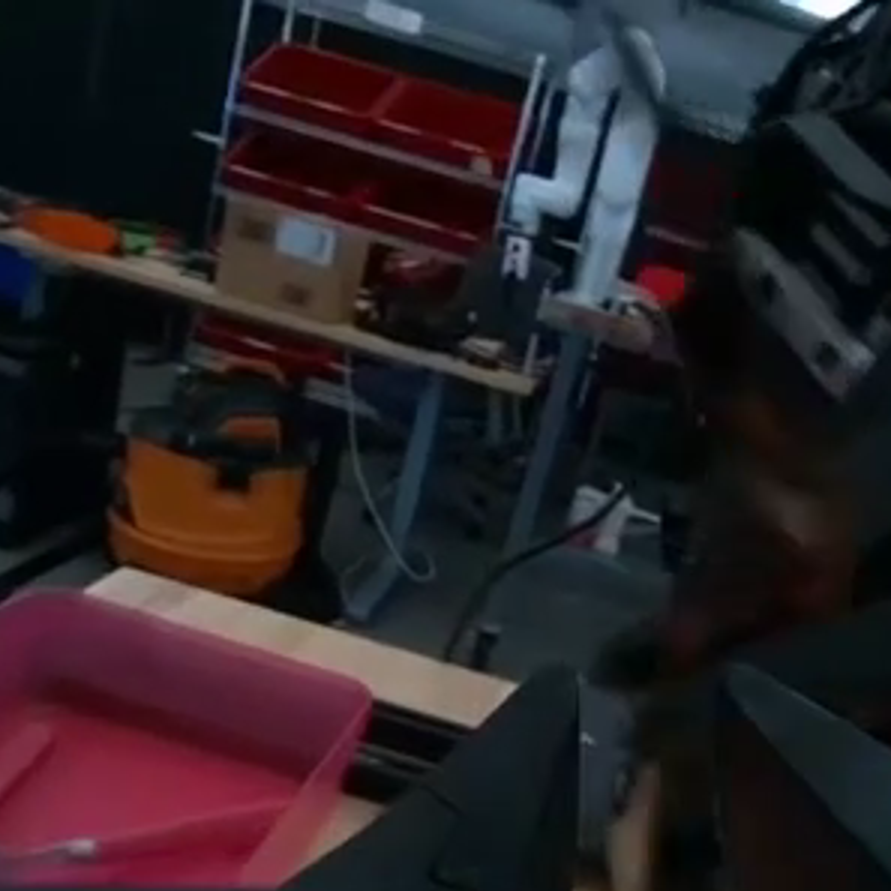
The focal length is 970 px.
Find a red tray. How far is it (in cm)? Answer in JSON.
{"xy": [307, 85], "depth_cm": 354.5}
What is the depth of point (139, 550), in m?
2.29
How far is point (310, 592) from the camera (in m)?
2.49
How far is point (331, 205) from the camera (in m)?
3.61
